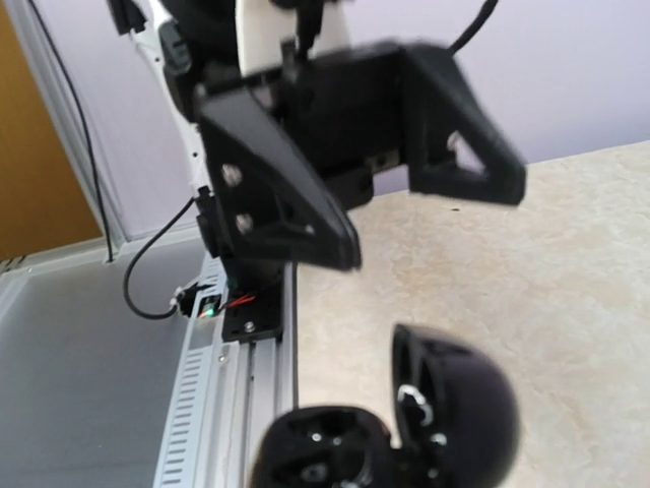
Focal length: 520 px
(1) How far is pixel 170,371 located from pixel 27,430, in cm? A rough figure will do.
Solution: 18 cm.
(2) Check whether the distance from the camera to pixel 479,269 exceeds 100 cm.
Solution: Nope.
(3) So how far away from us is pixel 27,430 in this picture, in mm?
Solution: 509 mm.
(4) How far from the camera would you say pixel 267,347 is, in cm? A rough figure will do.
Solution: 55 cm.
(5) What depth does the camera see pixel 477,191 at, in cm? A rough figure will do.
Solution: 19 cm.
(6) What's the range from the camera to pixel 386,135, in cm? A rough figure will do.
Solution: 23 cm.
